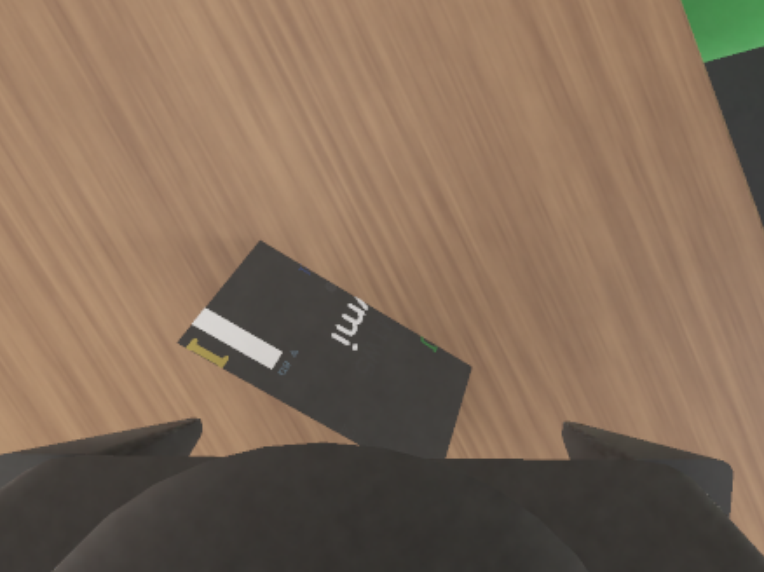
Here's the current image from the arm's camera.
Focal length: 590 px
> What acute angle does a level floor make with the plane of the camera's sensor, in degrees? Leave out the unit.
14
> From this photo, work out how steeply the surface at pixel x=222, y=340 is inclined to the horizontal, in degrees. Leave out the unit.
56
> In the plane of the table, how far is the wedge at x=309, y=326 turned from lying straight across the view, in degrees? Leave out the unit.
32
